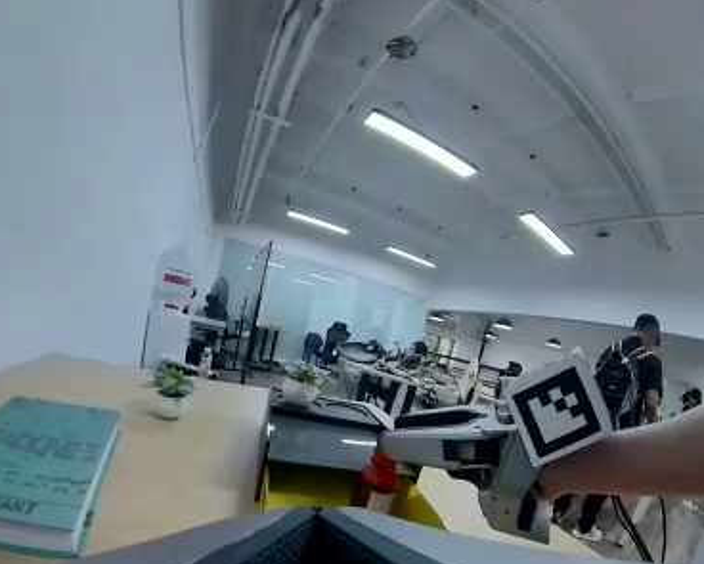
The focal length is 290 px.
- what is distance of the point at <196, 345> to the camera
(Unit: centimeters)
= 281.6
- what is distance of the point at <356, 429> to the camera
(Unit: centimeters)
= 43.8
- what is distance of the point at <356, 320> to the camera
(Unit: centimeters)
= 562.6
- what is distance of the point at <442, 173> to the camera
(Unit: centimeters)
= 456.5
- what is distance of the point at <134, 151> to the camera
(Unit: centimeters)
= 106.3
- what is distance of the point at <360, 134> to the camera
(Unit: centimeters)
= 415.6
